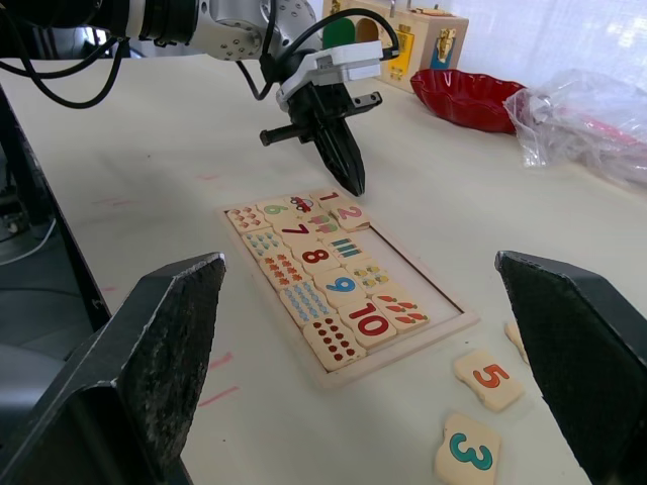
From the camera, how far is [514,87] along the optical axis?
0.687 metres

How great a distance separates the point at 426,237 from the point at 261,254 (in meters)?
0.147

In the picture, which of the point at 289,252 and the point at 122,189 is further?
the point at 122,189

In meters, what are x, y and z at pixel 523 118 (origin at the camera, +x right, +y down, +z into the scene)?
(0.293, -0.175, 0.562)

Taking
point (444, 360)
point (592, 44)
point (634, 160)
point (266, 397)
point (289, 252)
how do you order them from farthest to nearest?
point (592, 44) > point (634, 160) > point (289, 252) > point (444, 360) > point (266, 397)

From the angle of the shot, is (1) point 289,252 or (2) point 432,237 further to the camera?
(2) point 432,237

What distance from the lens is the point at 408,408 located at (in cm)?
21.5

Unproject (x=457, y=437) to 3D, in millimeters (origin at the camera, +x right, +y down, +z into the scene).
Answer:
(71, 103, 202)

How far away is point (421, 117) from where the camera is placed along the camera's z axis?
62.3 cm

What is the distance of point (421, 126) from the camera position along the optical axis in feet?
1.924

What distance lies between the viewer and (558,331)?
7.7cm

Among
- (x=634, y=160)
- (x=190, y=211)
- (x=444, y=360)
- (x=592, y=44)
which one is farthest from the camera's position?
(x=592, y=44)

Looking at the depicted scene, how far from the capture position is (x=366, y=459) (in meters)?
0.191

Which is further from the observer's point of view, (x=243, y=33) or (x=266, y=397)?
(x=243, y=33)

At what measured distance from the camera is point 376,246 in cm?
33.2

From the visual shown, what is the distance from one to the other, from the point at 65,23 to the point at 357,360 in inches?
12.66

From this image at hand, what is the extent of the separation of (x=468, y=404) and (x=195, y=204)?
10.68 inches

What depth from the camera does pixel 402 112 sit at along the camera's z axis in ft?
2.093

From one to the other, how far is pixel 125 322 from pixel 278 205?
30.2cm

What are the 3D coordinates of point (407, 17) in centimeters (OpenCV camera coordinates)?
(15.7, -39.8, 69.9)

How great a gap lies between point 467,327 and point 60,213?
338mm

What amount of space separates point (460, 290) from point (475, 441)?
119 mm

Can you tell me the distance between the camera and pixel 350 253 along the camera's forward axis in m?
0.317
